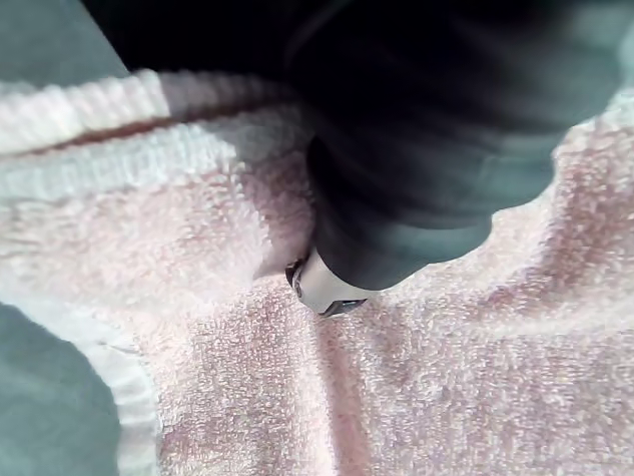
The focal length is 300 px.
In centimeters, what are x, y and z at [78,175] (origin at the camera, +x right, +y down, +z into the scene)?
(-7.7, -2.0, 10.0)

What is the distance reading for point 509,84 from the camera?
51mm

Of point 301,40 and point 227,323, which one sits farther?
point 227,323

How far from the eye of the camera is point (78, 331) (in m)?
0.120

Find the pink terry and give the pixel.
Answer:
[447, 379]

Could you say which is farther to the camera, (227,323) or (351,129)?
(227,323)

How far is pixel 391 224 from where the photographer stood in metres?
0.073

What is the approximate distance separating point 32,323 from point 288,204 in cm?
11.6

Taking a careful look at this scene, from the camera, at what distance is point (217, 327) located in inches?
4.94

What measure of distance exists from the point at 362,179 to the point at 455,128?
26 millimetres

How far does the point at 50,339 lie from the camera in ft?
0.399

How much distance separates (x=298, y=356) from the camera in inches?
4.94

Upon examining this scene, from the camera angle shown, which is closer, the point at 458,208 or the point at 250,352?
the point at 458,208

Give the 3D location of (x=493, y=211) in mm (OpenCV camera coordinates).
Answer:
(40, -6, 67)

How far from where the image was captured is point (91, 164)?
100mm

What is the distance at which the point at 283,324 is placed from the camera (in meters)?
0.125

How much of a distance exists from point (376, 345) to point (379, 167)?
76 millimetres

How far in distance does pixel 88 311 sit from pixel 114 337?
15 mm
